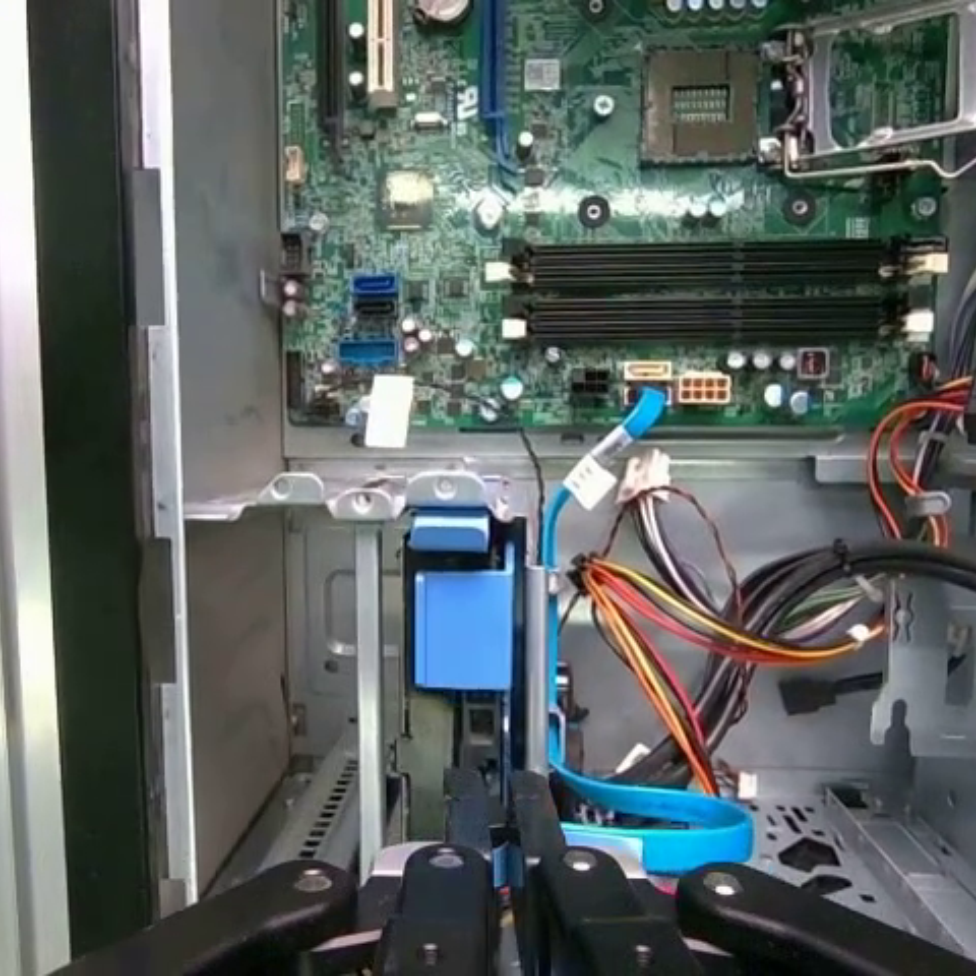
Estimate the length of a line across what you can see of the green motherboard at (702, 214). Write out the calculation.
True span ≈ 24.5 cm
Edge pixels: (283, 214), (940, 214)
Span in the image = 940 − 283 = 657 px
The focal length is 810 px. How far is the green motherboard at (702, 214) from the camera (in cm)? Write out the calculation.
Depth = focal length × true span / span in the image = 810 × 24.5 / 657 = 30.2 cm
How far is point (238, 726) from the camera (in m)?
0.271
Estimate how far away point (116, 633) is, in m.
0.167
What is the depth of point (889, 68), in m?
0.287
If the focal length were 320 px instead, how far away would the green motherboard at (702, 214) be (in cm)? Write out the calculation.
Depth = focal length × true span / span in the image = 320 × 24.5 / 657 = 11.9 cm
